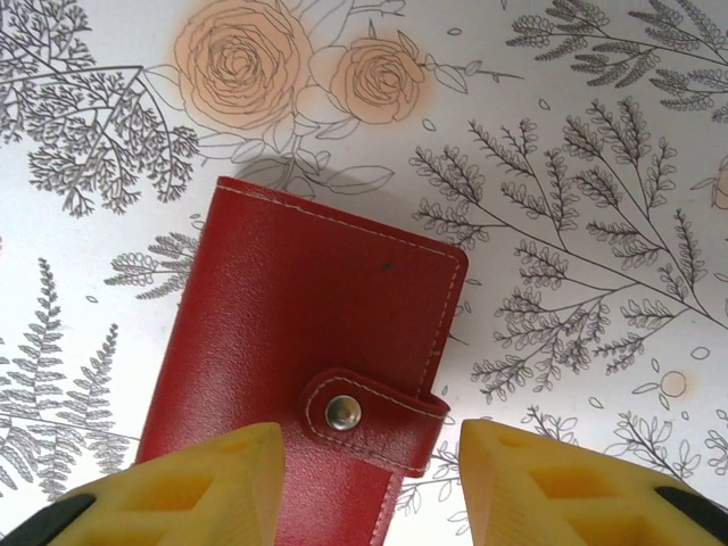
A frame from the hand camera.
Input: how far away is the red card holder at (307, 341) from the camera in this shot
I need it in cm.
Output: About 9.7 cm.
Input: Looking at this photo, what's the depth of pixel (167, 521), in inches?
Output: 2.3 in from the camera.
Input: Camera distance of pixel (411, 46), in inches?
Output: Pixel (411, 46) sits about 5.3 in away.
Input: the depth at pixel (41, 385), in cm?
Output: Approximately 13.2 cm.
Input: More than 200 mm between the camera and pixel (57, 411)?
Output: no
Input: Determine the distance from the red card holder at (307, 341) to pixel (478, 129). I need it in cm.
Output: The distance is about 8.7 cm.
